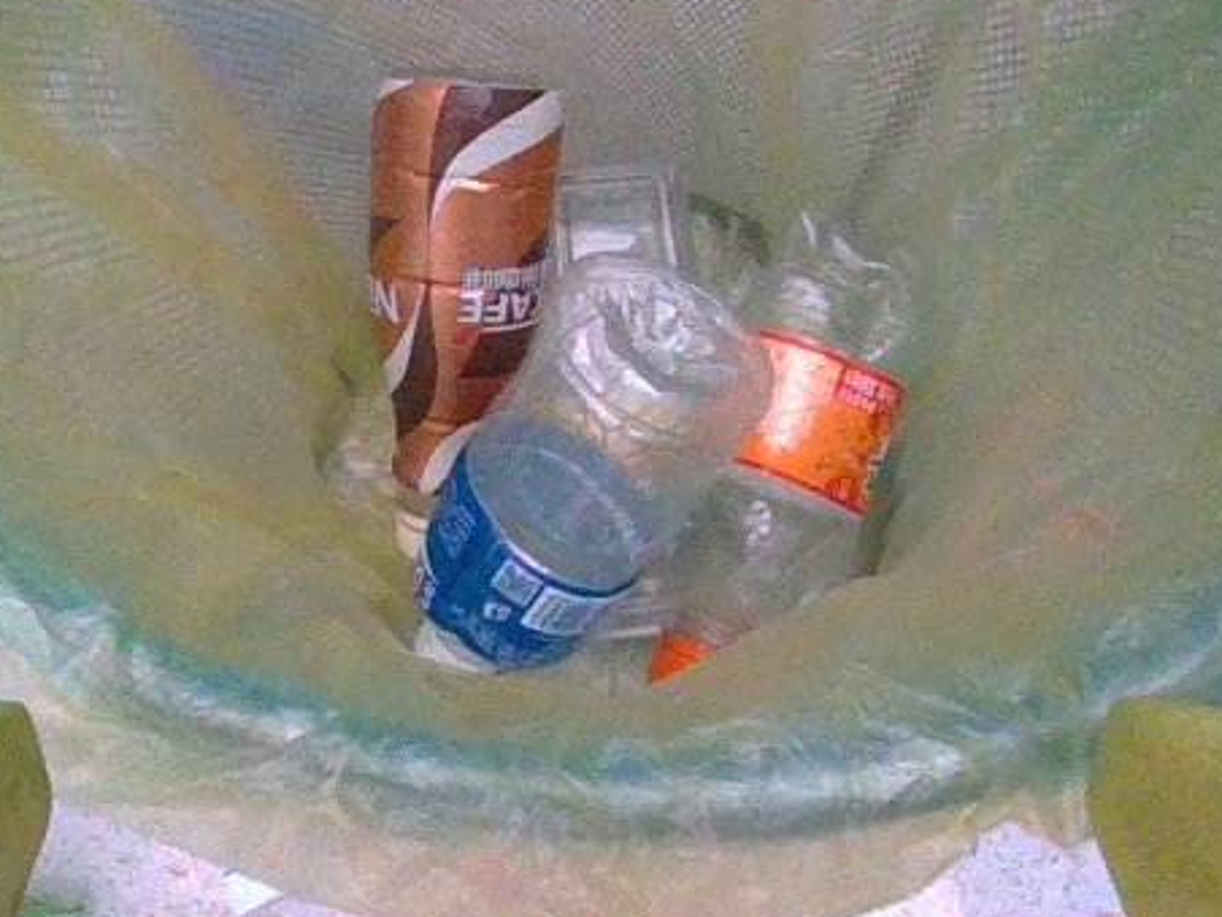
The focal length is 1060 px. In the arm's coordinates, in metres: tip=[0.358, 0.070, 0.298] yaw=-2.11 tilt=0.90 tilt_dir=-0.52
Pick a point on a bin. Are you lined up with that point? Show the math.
Bin: pixel (490, 783)
Going straight down, the gripper lands at: (565, 759)
Offset right in the image: about -0.007 m
Offset up in the image: about -0.002 m
Image right, in the arm's axes = (cos(yaw), sin(yaw)) = (cos(-2.11), sin(-2.11)) = (-0.513, -0.858)
Image up, in the arm's axes = (-sin(yaw), cos(yaw)) = (0.858, -0.513)
Move = offset right * image right + offset up * image up = -0.007 * (-0.513, -0.858) + (-0.002) * (0.858, -0.513) = (0.002, 0.007) m
New position = tip + move = (0.358, 0.070) + (0.002, 0.007) = (0.360, 0.077) m
Distance to move = sqrt(0.002^2 + 0.007^2) = 0.007 m
Lined up (within 0.02 m)? 0.007 < 0.02, so yes
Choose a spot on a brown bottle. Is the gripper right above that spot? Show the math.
Brown bottle: pixel (463, 242)
Going straight down, the gripper lands at: (565, 759)
Offset right in the image: about -0.034 m
Offset up in the image: about 0.164 m
Image right, in the arm's axes = (cos(yaw), sin(yaw)) = (cos(-2.11), sin(-2.11)) = (-0.513, -0.858)
Image up, in the arm's axes = (-sin(yaw), cos(yaw)) = (0.858, -0.513)
Move = offset right * image right + offset up * image up = -0.034 * (-0.513, -0.858) + 0.164 * (0.858, -0.513) = (0.158, -0.055) m
New position = tip + move = (0.358, 0.070) + (0.158, -0.055) = (0.516, 0.015) m
Distance to move = sqrt(0.158^2 + (-0.055)^2) = 0.167 m
Lined up (within 0.02 m)? 0.167 >= 0.02, so no
